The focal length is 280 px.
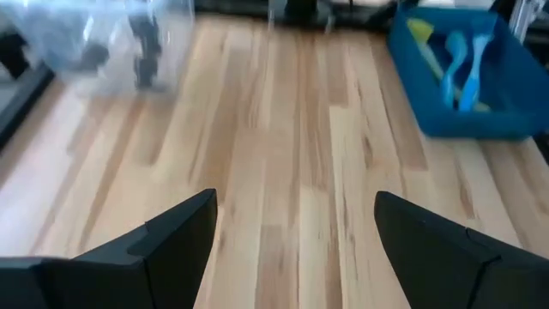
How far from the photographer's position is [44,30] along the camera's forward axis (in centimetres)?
29.7

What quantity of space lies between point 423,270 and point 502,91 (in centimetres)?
54.1

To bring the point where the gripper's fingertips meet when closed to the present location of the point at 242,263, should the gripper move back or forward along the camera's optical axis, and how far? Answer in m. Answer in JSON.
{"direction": "forward", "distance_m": 0.180}

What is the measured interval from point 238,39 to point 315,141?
0.810ft

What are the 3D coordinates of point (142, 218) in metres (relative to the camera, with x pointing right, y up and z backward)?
(-0.147, -0.068, -0.305)

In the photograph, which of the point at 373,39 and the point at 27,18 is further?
the point at 373,39

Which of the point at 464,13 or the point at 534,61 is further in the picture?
the point at 464,13

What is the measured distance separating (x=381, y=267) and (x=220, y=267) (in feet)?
0.564

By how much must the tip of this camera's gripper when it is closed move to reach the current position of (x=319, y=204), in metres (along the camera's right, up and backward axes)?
(0.042, -0.038, -0.225)

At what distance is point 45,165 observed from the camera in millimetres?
328

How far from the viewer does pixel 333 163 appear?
368mm

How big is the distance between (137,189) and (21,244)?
117mm

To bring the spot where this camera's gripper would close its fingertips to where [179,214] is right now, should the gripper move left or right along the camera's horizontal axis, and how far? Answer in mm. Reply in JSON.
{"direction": "left", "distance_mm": 38}

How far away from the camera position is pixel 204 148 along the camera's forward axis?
1.186 ft

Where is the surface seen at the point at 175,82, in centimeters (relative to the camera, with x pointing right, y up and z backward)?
(-14.7, 10.8, -40.4)

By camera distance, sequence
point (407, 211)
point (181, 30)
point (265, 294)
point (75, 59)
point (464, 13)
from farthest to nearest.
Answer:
point (464, 13)
point (181, 30)
point (75, 59)
point (265, 294)
point (407, 211)

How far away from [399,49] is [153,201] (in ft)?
1.488

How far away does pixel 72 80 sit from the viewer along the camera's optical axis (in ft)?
1.213

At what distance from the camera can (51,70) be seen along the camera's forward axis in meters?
0.397

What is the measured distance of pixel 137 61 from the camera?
0.344 meters

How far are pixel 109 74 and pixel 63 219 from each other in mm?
186

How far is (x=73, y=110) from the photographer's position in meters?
0.376

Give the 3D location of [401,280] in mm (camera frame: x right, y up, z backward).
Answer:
(41, -40, -89)

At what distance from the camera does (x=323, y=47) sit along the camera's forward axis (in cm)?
50.3

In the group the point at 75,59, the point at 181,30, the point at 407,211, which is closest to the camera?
the point at 407,211

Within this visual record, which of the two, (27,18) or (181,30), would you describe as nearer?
(27,18)

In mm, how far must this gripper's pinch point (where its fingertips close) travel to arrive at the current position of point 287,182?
237
